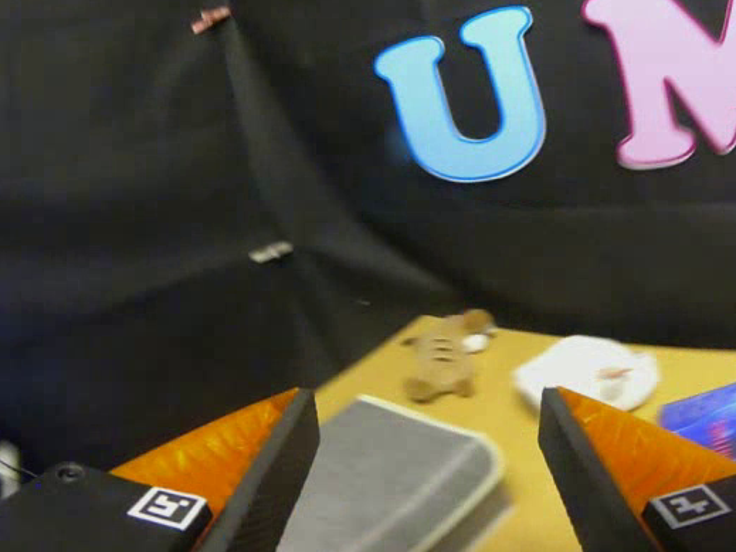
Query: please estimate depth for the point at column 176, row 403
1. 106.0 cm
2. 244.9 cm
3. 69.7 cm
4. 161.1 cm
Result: 1. 106.0 cm
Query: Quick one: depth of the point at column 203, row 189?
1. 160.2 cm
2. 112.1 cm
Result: 2. 112.1 cm
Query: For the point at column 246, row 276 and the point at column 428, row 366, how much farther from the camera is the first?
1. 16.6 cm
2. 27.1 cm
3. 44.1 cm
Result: 3. 44.1 cm
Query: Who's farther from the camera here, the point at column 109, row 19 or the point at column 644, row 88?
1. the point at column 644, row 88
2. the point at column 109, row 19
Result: 2. the point at column 109, row 19
